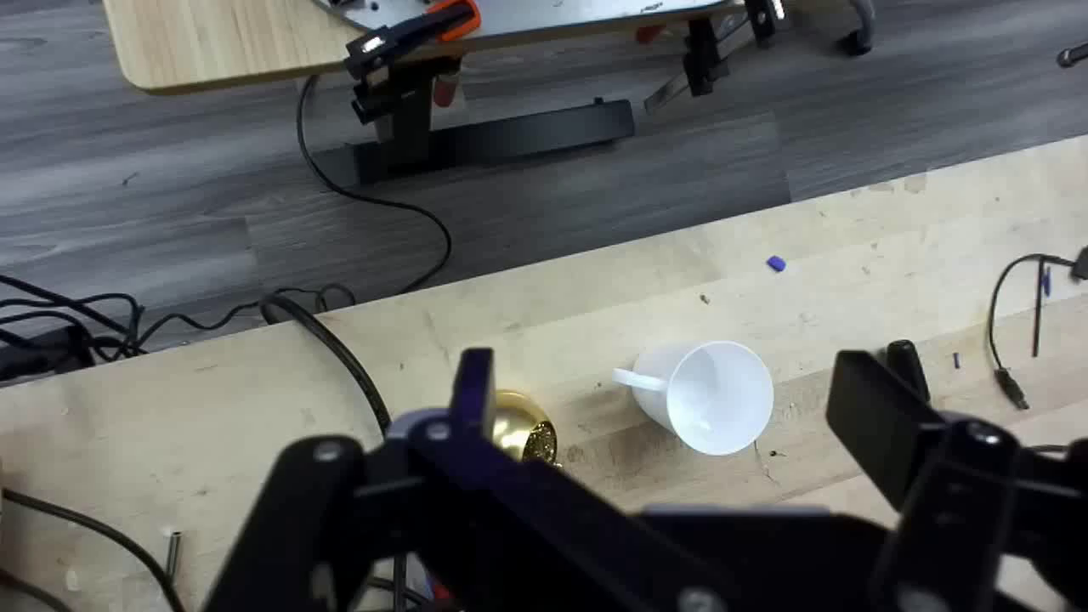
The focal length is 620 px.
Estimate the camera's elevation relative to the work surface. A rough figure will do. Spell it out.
eighteen inches
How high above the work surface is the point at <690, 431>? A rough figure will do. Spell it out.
three inches
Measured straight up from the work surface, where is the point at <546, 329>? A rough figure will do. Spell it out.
zero inches
